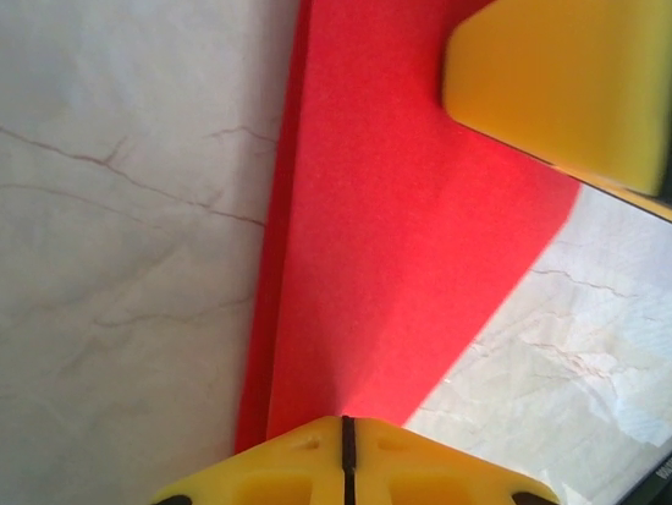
closer to viewer the paper seen at (401, 247) vs the spot at pixel (237, 103) = The spot at pixel (237, 103).
closer to viewer the spot at pixel (513, 243) vs the spot at pixel (312, 157) = The spot at pixel (312, 157).
distance between the paper seen at (401, 247) and the spot at pixel (372, 219) = 1.1 cm.
